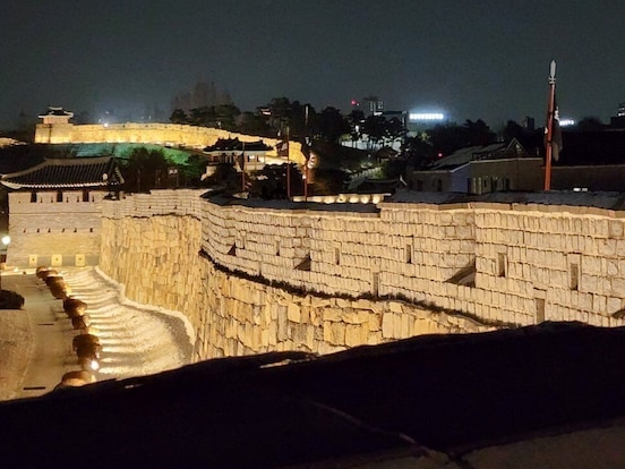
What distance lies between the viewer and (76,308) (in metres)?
38.6

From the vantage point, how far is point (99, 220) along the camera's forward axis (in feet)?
211

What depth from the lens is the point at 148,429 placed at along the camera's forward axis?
2652 mm

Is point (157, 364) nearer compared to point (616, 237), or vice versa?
point (616, 237)

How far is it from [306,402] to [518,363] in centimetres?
100

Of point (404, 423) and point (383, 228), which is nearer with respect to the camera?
point (404, 423)

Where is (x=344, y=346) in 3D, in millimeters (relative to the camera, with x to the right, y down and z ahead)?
(543, 1876, 15186)

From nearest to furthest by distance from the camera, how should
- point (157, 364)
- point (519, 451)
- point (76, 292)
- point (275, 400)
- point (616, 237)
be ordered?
point (519, 451) → point (275, 400) → point (616, 237) → point (157, 364) → point (76, 292)

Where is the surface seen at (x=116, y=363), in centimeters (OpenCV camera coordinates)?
(-621, 406, 2860)

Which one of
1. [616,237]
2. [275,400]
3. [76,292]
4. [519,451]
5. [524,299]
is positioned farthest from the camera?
[76,292]

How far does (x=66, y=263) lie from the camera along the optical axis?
215 ft

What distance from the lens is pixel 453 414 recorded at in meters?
2.74

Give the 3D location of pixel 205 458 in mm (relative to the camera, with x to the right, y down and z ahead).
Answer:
(-278, 581, 2352)

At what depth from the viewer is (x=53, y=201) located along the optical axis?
64.9m

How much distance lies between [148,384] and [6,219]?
72999 millimetres

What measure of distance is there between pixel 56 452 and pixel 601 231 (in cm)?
728

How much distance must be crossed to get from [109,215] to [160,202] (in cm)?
1831

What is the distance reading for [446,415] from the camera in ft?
8.93

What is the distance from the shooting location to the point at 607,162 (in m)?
30.6

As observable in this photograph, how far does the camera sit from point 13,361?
30339 millimetres

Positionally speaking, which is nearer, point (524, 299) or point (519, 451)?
point (519, 451)

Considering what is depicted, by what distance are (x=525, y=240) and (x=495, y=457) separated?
319 inches

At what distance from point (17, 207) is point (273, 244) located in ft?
166
